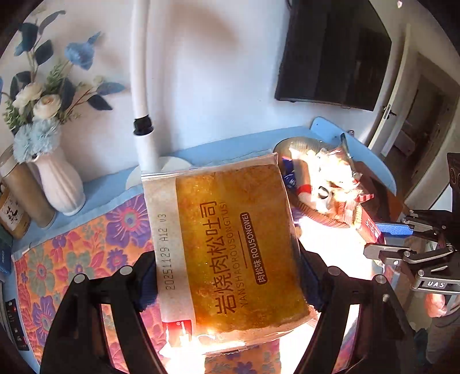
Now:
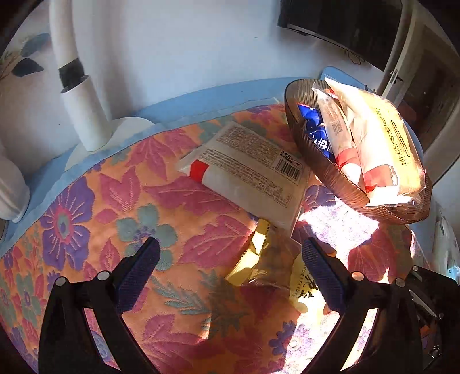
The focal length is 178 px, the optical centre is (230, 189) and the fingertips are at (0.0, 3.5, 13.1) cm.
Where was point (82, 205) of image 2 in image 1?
[148, 208]
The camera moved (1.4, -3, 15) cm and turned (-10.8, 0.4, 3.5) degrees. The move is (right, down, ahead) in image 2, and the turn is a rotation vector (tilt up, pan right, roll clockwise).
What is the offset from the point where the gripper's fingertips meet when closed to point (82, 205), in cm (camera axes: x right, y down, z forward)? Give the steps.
Same point in image 1: (148, 208)
Lens distortion: too large to triangulate
Depth ≈ 14.5 cm
Right of the camera ≈ -16.2 cm
Down from the camera ≈ 1.7 cm
From the fingertips = (right, down, depth) - fingertips = (-16.2, 1.7, 14.5) - (0.0, 3.5, 13.1) = (-16.2, -1.8, 1.4) cm
Between the fingers? no
